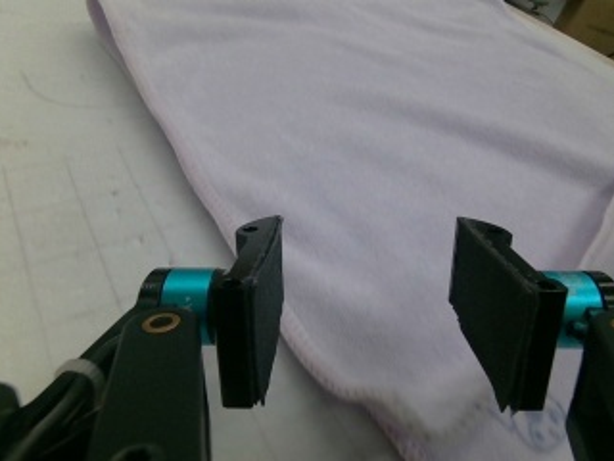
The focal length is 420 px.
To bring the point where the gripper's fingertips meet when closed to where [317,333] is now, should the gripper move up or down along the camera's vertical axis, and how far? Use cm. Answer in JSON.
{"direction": "down", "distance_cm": 2.5}

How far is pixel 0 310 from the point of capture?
0.12 metres

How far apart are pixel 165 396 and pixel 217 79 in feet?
0.64

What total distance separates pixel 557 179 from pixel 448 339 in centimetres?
14.4

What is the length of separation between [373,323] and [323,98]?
0.443 ft

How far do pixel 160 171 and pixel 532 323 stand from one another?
0.480 feet

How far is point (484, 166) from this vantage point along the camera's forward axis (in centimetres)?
22.0

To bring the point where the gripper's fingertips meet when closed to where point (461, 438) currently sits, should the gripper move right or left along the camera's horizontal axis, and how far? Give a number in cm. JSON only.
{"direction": "right", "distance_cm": 2.9}

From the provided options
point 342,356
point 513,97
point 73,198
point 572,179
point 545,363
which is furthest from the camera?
point 513,97

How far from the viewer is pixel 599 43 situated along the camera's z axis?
2.25m

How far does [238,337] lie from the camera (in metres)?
0.07

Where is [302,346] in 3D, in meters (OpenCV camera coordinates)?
(-0.001, 0.035, 0.125)

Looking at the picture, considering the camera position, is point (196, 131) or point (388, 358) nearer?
point (388, 358)

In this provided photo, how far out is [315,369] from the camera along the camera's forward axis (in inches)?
4.76

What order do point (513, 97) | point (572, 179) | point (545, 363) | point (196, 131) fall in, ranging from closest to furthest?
point (545, 363) < point (196, 131) < point (572, 179) < point (513, 97)

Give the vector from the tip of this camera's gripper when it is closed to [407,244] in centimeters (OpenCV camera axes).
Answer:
(2.6, -0.2, 5.6)

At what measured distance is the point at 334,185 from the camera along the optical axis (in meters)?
0.18

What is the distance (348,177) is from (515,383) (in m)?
0.13

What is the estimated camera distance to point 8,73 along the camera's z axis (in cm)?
19.7

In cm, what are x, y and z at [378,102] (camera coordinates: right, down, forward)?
(4.1, -7.3, 23.6)

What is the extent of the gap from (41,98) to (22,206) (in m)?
0.07

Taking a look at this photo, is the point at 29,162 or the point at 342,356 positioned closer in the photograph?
the point at 342,356

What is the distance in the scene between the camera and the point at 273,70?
23.4 centimetres

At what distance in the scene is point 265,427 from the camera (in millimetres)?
111

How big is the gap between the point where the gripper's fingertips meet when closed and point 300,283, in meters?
0.04

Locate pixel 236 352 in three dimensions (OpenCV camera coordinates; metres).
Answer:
(-0.012, 0.021, 0.073)

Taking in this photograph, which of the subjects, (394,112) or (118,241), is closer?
(118,241)
